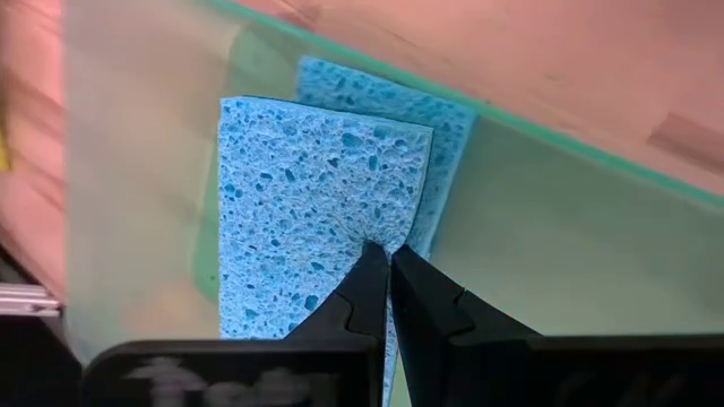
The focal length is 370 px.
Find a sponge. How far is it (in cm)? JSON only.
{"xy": [322, 167], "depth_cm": 11.3}
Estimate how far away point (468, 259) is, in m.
0.149
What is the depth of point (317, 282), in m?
0.122
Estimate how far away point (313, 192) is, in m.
0.115
